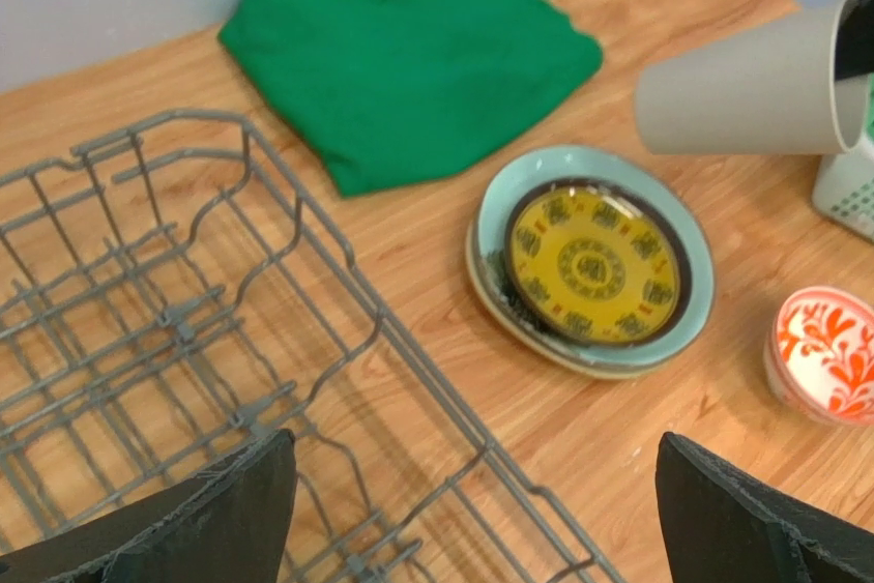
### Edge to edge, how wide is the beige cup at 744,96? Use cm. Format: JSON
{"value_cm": 7.2}

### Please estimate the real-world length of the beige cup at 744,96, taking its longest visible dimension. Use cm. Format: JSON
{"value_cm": 12.5}

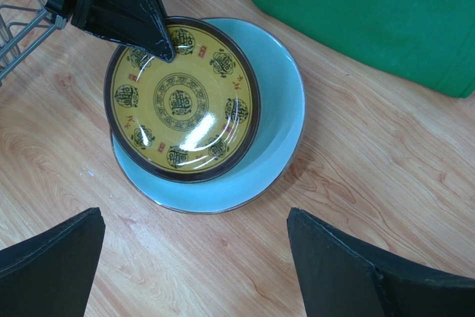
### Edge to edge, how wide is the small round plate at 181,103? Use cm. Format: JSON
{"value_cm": 13.6}

